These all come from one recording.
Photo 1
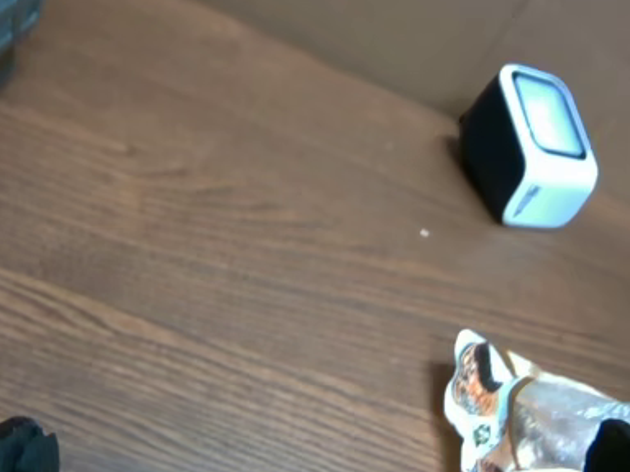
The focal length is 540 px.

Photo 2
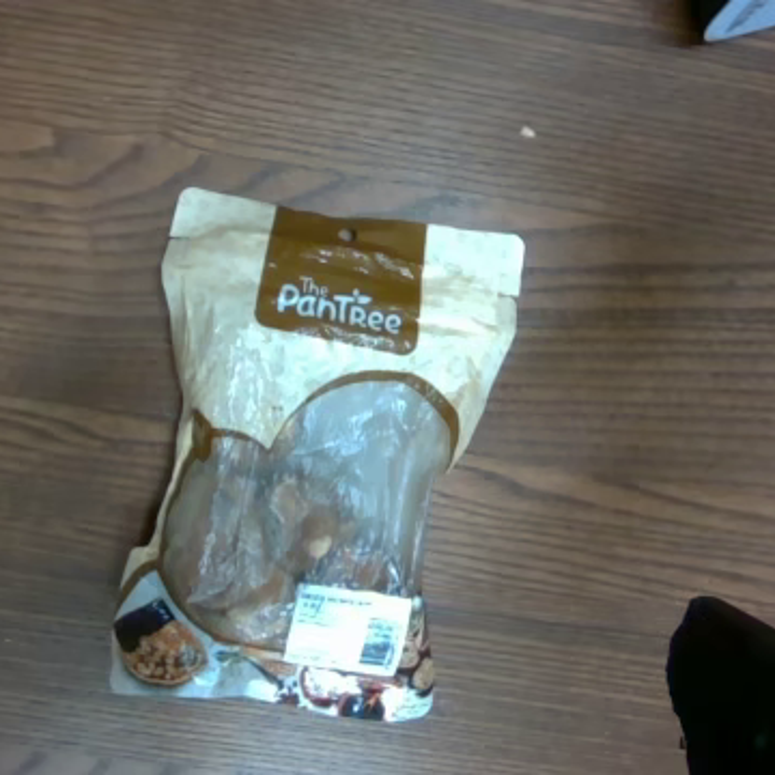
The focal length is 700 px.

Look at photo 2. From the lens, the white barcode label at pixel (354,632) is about 29.6 cm away.
